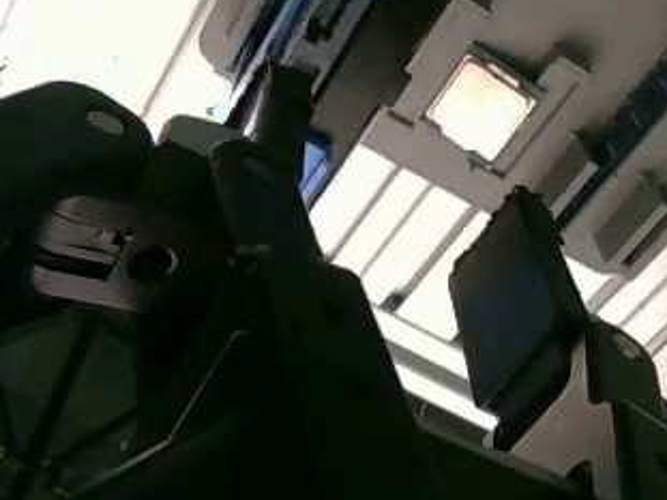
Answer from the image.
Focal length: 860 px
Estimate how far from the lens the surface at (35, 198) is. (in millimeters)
approx. 90 millimeters
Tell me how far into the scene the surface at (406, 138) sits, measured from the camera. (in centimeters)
approx. 34 centimeters
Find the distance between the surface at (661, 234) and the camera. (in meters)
approx. 0.34 meters
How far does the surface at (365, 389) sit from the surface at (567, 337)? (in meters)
approx. 0.05 meters
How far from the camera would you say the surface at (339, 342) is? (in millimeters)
approx. 85 millimeters
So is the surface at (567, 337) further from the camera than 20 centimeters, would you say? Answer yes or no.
no
